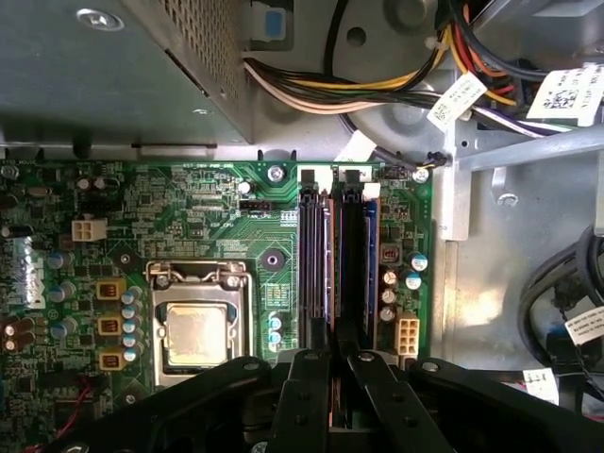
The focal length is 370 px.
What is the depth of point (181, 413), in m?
0.09
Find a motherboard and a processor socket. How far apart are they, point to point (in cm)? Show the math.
Motherboard: at (152, 273), depth ≈ 18.7 cm
Processor socket: at (202, 320), depth ≈ 18.8 cm
Difference in the image plane ≈ 3.5 cm
Depth difference = 18.8 − 18.7 = 0.1 cm
Total distance = √(difference in the image plane² + depth difference²) = √(3.5² + 0.1²) = 3.5 cm
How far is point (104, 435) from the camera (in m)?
0.07
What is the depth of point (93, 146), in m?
0.19
